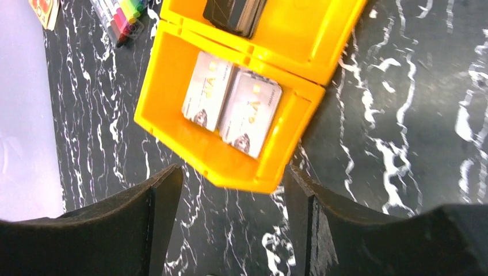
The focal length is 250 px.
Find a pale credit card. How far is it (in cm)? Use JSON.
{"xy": [251, 108], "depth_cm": 28.9}
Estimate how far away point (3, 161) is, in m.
0.561
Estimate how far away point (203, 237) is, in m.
0.363
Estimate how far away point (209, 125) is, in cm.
30.7
